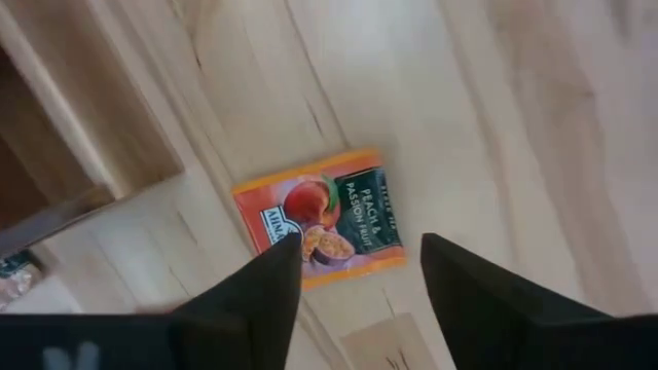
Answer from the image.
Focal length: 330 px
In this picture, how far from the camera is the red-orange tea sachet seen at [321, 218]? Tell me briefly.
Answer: It's about 16.6 cm away.
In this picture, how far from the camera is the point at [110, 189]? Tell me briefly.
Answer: It's about 12.2 cm away.
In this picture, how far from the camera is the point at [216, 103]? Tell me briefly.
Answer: It's about 16.1 cm away.
